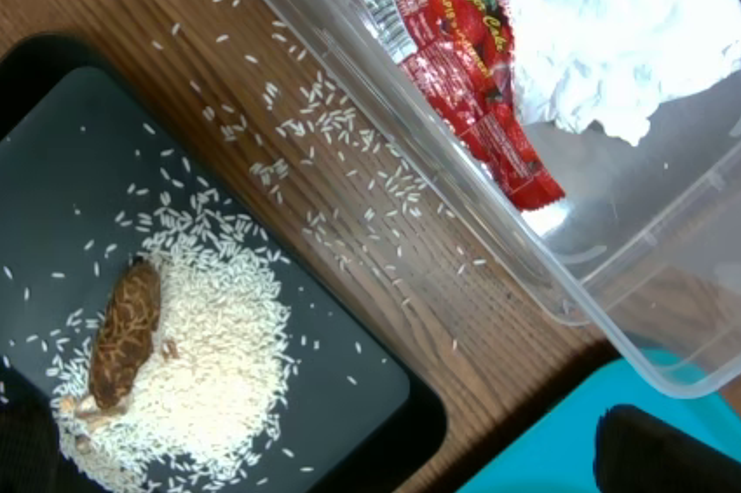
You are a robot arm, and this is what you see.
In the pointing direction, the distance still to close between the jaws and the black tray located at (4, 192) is 0.189 m.
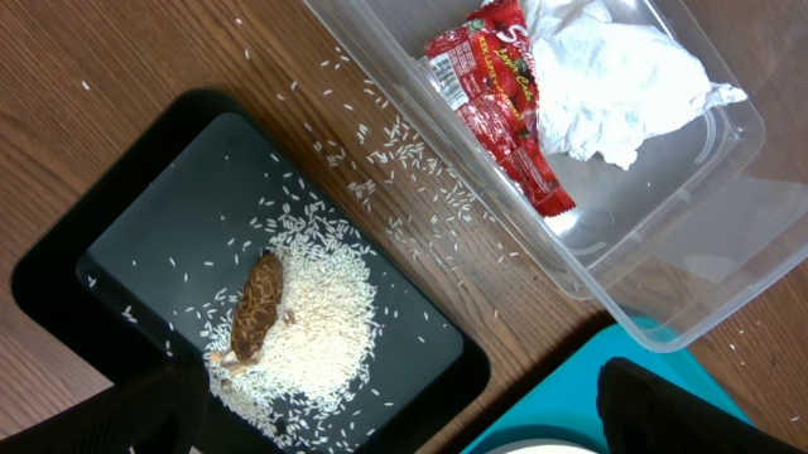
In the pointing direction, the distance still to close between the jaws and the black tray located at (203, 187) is 0.194 m.
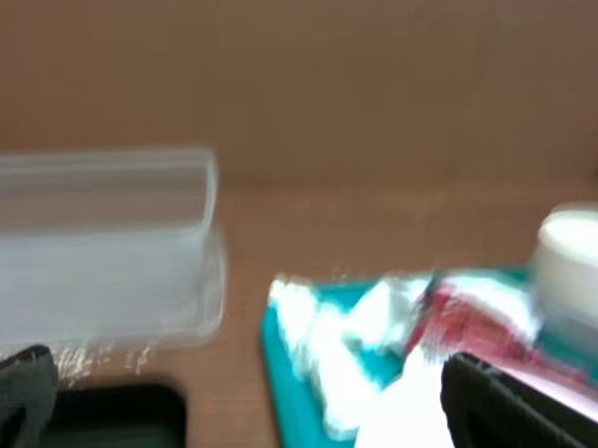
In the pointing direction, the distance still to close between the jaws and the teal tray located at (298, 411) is 0.122 m.
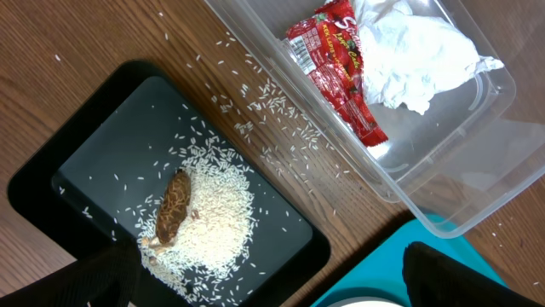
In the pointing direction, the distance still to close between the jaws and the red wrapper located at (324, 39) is 0.195 m.
